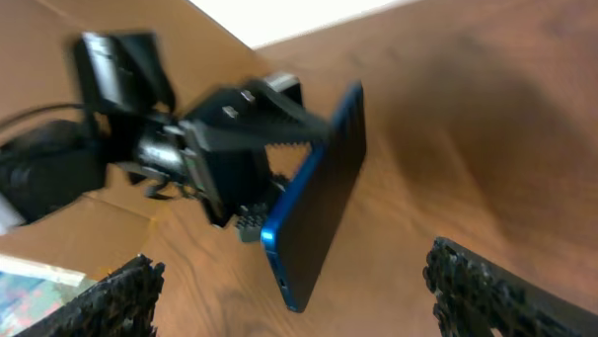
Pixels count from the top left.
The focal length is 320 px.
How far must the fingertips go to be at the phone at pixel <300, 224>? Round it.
0.08m

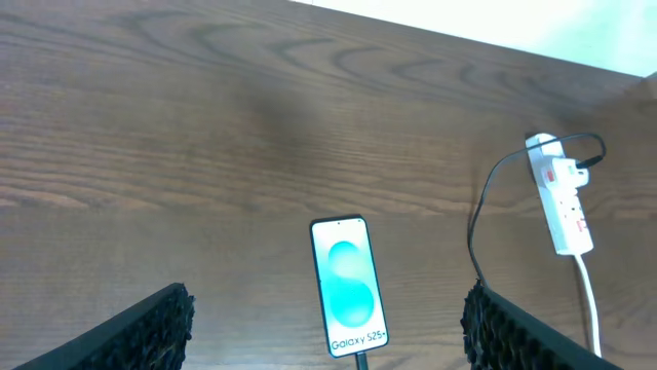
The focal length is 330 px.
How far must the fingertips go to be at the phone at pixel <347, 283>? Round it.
0.32m

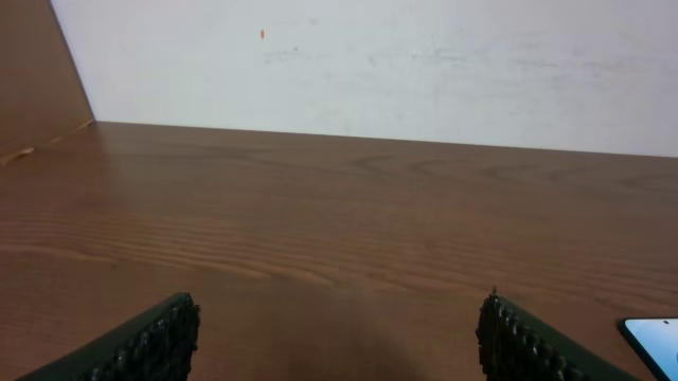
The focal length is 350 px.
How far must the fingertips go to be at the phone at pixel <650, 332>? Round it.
0.32m

